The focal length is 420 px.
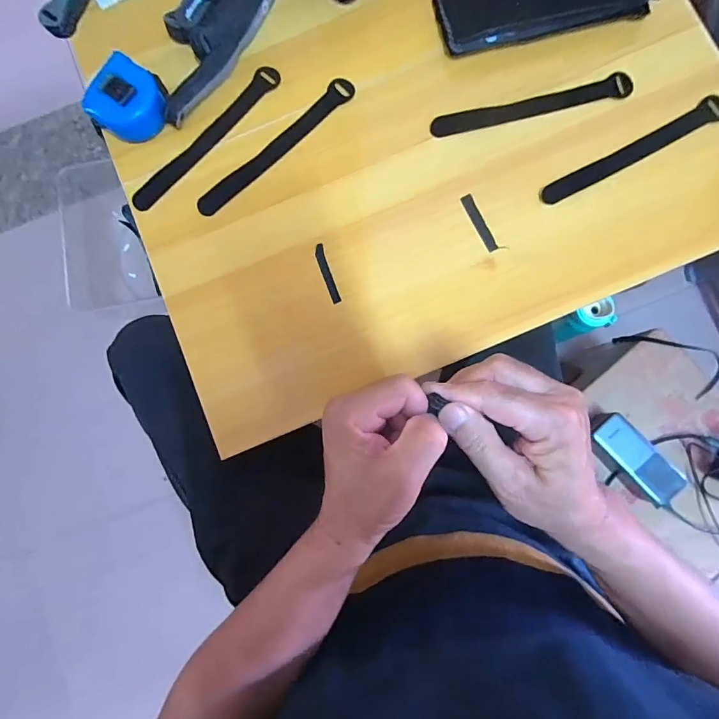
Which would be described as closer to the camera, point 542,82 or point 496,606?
point 496,606

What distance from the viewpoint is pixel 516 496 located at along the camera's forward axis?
0.25 meters

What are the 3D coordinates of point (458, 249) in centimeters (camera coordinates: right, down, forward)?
(9.6, -10.5, 40.8)

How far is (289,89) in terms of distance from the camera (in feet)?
1.45

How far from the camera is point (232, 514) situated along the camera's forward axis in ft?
1.35

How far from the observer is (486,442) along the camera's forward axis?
10.11 inches

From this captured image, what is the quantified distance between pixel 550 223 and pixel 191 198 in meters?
0.35

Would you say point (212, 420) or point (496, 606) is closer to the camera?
point (496, 606)

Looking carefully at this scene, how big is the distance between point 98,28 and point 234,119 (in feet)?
0.60

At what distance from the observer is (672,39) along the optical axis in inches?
16.59

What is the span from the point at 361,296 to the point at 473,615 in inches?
10.74

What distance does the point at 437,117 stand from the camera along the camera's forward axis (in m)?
0.42

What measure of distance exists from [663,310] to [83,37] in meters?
1.05

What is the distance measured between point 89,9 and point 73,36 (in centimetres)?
3.7

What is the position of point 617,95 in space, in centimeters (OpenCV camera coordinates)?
(25.4, -26.0, 41.7)

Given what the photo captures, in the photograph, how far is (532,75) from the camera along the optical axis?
1.400 ft

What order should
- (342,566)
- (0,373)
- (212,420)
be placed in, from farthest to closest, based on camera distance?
(0,373) > (212,420) > (342,566)

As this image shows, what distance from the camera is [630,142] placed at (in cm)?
40.8

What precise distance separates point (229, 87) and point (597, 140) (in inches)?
14.54

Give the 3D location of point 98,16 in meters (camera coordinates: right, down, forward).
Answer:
(-0.283, -0.371, 0.458)

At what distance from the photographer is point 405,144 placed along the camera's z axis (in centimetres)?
42.4

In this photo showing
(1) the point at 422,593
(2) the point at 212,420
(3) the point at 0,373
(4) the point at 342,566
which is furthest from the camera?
(3) the point at 0,373

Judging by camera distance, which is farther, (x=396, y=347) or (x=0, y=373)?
(x=0, y=373)
